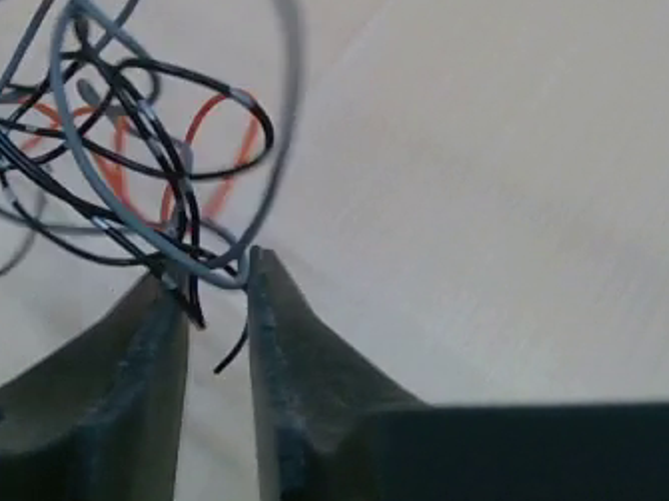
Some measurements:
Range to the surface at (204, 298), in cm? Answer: It's 21.9 centimetres away.
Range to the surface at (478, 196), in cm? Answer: It's 23.0 centimetres away.
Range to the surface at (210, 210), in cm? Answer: It's 22.7 centimetres away.
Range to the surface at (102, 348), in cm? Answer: It's 9.5 centimetres away.
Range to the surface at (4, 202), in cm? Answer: It's 22.7 centimetres away.
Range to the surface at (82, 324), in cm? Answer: It's 21.5 centimetres away.
